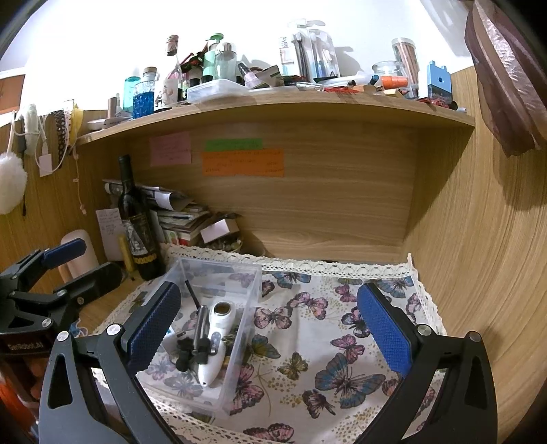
sensor-to-metal rod at x=202, y=324 distance: 0.30 metres
sensor-to-dark wine bottle at x=137, y=219 distance: 0.38 metres
sensor-to-butterfly-print cloth at x=308, y=342 distance: 0.29 metres
sensor-to-spot at pixel x=323, y=230 distance: 0.50 metres
sensor-to-spot at pixel x=389, y=255 distance: 0.48 metres
